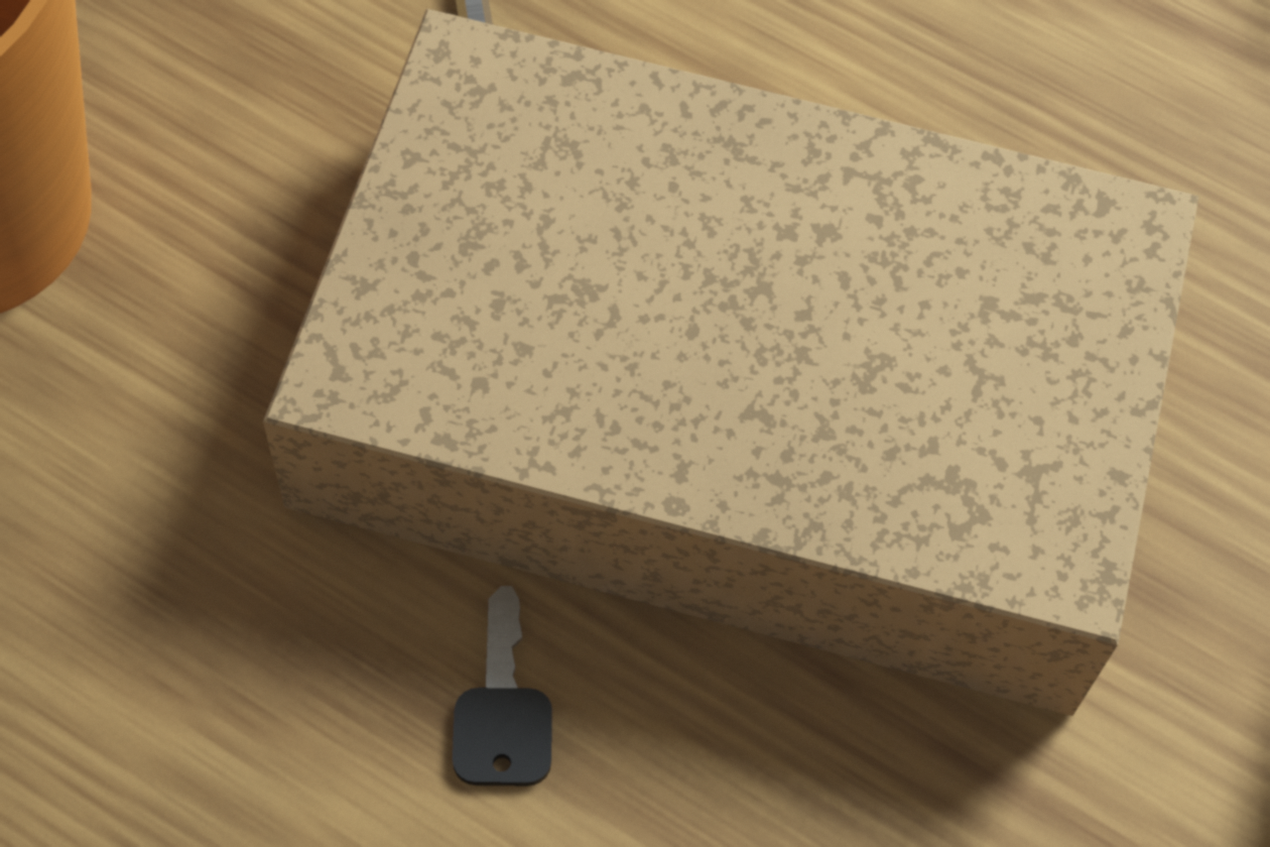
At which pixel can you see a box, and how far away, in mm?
(742, 360), 464 mm

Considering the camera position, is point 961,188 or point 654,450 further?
point 961,188

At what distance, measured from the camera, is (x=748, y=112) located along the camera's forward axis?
0.49 metres

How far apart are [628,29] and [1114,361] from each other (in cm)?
16.2

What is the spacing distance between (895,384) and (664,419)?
50 millimetres

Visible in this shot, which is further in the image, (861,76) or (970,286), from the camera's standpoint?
(861,76)

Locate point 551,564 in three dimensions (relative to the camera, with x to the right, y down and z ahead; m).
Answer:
(-0.018, 0.031, 0.479)

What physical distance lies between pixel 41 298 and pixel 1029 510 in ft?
0.77

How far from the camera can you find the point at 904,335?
18.42 inches

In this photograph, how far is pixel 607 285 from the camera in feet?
1.54

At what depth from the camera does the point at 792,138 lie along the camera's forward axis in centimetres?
49.0

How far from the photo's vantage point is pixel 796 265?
0.47 metres

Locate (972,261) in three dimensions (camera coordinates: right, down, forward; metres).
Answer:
(0.073, -0.035, 0.477)

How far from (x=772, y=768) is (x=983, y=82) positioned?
0.621ft

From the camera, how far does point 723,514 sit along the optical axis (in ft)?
1.47

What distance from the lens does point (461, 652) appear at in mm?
478

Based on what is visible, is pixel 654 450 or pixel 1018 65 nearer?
pixel 654 450

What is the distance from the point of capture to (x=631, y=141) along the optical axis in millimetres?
488
